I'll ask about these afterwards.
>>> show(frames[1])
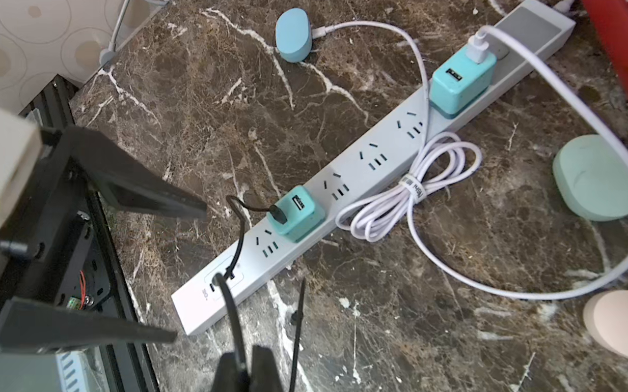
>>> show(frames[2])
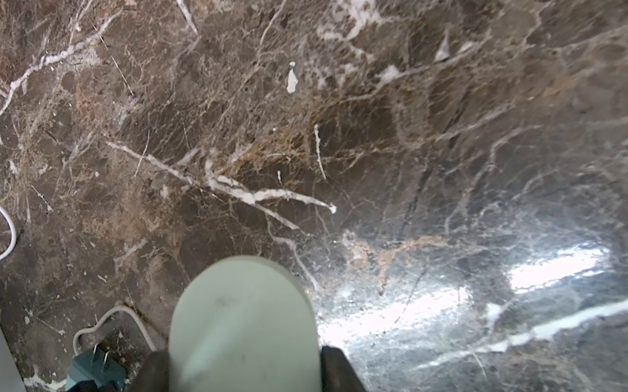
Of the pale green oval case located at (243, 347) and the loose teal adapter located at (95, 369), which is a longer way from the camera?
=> The loose teal adapter.
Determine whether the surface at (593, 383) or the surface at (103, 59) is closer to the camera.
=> The surface at (593, 383).
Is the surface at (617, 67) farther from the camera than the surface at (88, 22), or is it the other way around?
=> The surface at (88, 22).
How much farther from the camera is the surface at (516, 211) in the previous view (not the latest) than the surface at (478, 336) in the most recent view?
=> 5.5 inches.
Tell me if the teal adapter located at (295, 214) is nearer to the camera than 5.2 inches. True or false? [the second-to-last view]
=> False.
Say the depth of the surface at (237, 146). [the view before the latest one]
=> Approximately 16.0 inches.
